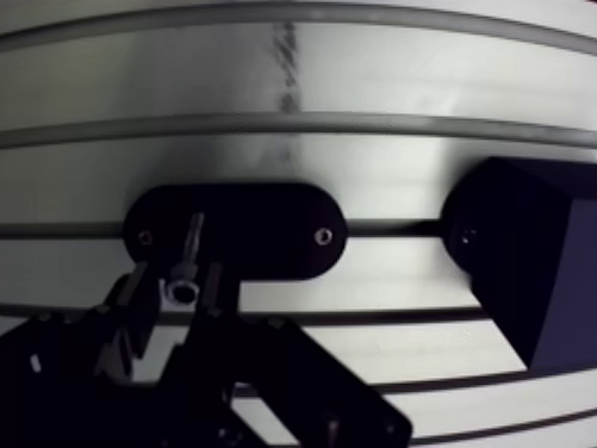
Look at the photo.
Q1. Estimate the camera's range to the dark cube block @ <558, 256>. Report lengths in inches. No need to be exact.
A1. 6 inches, roughly.

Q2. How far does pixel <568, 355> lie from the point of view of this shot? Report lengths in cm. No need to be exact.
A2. 17 centimeters, roughly.

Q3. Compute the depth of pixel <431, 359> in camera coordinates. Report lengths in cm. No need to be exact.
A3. Close to 25 centimeters.

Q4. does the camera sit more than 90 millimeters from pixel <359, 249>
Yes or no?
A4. Yes

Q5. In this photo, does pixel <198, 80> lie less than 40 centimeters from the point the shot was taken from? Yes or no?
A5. Yes

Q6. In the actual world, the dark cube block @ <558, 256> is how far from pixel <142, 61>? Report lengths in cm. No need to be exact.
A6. Approximately 19 centimeters.

